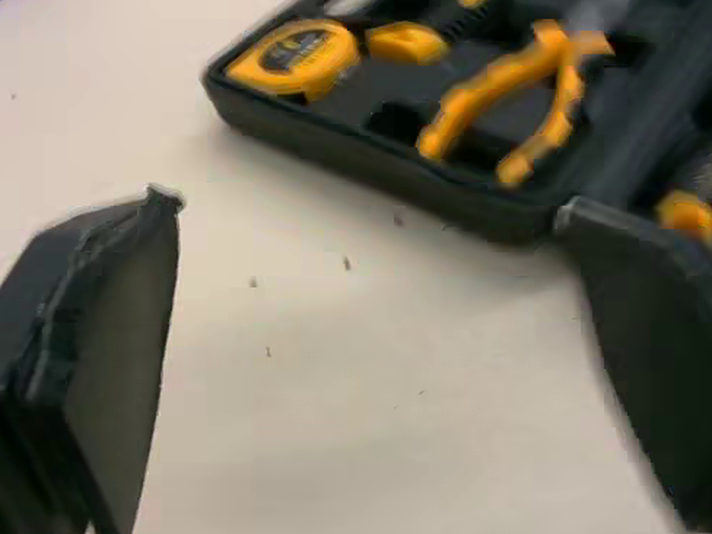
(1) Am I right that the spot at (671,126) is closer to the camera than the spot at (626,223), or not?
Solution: no
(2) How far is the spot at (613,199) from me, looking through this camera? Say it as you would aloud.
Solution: seventeen centimetres
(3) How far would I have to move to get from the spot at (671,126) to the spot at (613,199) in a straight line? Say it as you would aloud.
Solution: four centimetres
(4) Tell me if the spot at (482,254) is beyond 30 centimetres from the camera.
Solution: no
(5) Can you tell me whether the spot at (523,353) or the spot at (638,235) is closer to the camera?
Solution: the spot at (638,235)
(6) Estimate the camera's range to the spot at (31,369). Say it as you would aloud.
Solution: six centimetres
